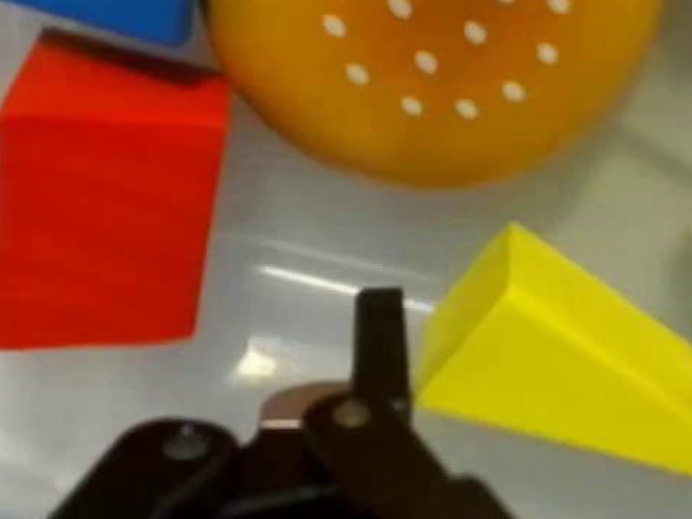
Query: Depth of the spot at pixel [351, 90] from the viewer?
(A) 16.7cm
(B) 29.6cm
(C) 9.5cm
Result: A
Query: what is distance of the red block at [107, 203] to the camera
(A) 17.8cm
(B) 11.7cm
(C) 27.0cm
Result: A
Query: Which one's nearer, the spot at pixel [116, 123] or the spot at pixel [40, 443]?
(A) the spot at pixel [116, 123]
(B) the spot at pixel [40, 443]
Result: A
Query: what is distance of the yellow wedge block at [578, 361] to the camera
(A) 16.0cm
(B) 33.5cm
(C) 70.3cm
Result: A
Query: Estimate depth: the spot at pixel [494, 65].
(A) 34.5cm
(B) 16.1cm
(C) 7.5cm
(D) 3.5cm
Result: B
Query: Distance of the spot at pixel [198, 131] from the lens?
(A) 143.5cm
(B) 17.3cm
(C) 35.0cm
(D) 70.9cm
Result: B
Query: What's the z-distance of the spot at pixel [94, 277] from the camera?
(A) 39.2cm
(B) 18.5cm
Result: B
Query: The spot at pixel [280, 506] — depth?
(A) 91.4cm
(B) 46.0cm
(C) 23.2cm
(D) 11.7cm
Result: D
